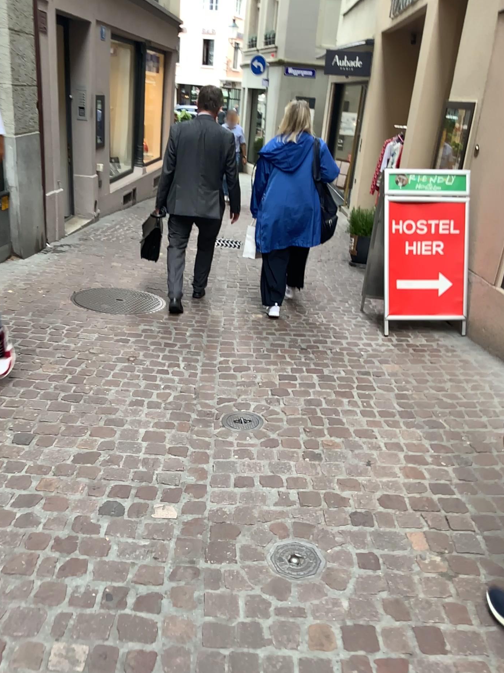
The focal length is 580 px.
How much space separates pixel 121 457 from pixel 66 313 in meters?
1.96

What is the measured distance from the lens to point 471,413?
119 inches

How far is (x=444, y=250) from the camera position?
4.30 meters

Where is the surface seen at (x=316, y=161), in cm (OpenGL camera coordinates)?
(48, 131, -431)

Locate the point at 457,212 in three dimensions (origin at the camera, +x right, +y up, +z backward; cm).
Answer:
(152, 92, -427)

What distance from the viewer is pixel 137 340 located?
12.5 ft

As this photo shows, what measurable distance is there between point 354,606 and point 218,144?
3336mm

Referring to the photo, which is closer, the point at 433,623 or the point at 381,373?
the point at 433,623

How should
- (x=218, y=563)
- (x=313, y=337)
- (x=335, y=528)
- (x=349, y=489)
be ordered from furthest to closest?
(x=313, y=337), (x=349, y=489), (x=335, y=528), (x=218, y=563)

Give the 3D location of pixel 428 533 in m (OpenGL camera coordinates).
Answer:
(0.65, -0.72, -2.12)

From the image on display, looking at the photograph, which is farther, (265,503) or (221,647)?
(265,503)

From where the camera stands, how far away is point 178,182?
4229mm

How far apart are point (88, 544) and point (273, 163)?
3101mm

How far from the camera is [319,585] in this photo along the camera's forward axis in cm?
186

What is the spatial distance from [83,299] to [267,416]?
7.29ft

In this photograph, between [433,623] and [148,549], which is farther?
[148,549]

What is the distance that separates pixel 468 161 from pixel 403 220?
28.6 inches

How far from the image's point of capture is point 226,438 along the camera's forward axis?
8.92ft

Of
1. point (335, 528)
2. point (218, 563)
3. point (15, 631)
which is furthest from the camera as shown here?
point (335, 528)

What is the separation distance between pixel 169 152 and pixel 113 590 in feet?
10.6

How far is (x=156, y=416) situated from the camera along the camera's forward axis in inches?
113

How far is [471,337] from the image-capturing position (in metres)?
4.25

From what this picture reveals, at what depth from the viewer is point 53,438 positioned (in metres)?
2.55
